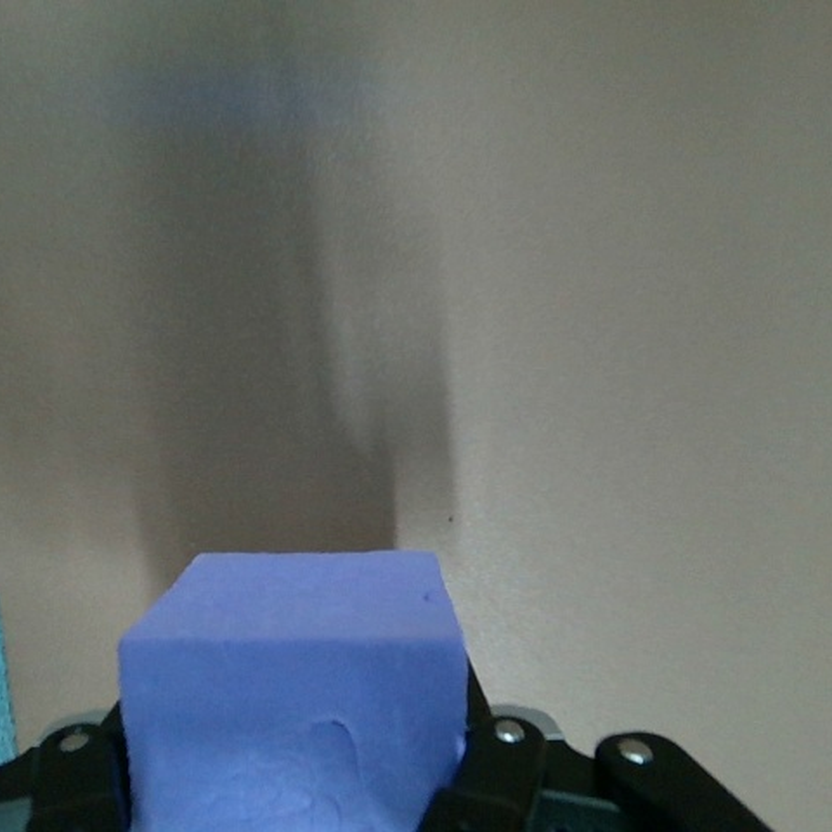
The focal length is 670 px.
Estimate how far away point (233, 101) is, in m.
0.18
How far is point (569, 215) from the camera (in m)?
0.19
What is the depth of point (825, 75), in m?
0.19
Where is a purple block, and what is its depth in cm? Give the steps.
Pixel: (295, 683)
Edge pixels: (122, 691), (465, 691)
Size in the image = 465 - 122 = 343 px
Physical size ≈ 5.7 cm
Distance = focal length × physical size / size in the image = 670 × 5.7 / 343 = 11.1 cm
